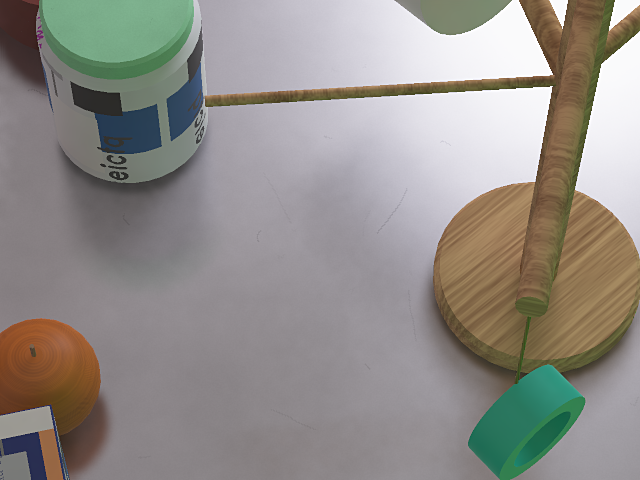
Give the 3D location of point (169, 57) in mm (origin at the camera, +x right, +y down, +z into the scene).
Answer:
(-77, -94, 1151)

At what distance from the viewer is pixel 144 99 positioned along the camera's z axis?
3.817ft

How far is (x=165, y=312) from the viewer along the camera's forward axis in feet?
3.95

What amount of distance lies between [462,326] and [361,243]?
0.08 metres

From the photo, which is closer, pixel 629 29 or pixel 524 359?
pixel 629 29

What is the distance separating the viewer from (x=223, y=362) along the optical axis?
1.19m

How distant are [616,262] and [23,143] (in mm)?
335

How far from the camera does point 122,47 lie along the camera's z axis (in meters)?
1.14

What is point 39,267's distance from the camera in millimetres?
1218

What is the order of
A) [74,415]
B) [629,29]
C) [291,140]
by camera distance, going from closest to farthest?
[629,29] → [74,415] → [291,140]

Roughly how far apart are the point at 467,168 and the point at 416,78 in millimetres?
65

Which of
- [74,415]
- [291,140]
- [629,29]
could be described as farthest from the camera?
[291,140]

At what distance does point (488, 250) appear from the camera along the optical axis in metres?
1.21

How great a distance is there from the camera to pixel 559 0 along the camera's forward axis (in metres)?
1.30

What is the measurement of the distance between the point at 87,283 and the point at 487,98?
0.25 m

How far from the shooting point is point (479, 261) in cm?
120.5

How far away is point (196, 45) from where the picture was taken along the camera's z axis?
3.833 feet

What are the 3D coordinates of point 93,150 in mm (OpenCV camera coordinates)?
(-122, -48, 1211)

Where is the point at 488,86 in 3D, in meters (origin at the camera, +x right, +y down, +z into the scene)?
(0.077, -0.070, 1.028)

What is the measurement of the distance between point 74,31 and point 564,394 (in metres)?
0.36

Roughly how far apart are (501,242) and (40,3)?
0.28m

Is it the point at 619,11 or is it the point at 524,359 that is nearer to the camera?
the point at 524,359

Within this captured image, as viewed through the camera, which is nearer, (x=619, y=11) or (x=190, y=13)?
(x=190, y=13)
